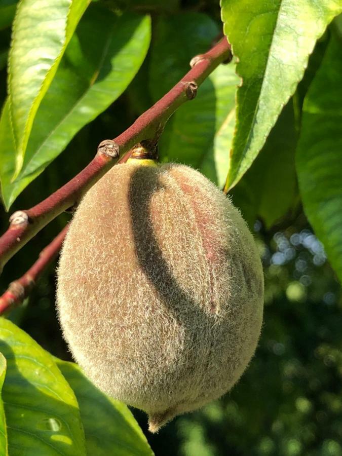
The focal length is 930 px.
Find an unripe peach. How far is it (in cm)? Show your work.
Pixel: (160, 288)
Opposite edges: (144, 166), (175, 414)
Size in pixels = √((175 - 144)² + (414 - 166)²) = 250 px
Actual size ≈ 4.7 cm
Distance from the camera = focal length · actual size / size in pixels = 930 · 4.7 / 250 = 17.5 cm
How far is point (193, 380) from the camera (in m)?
0.176
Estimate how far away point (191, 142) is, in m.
0.223
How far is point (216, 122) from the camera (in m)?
0.223
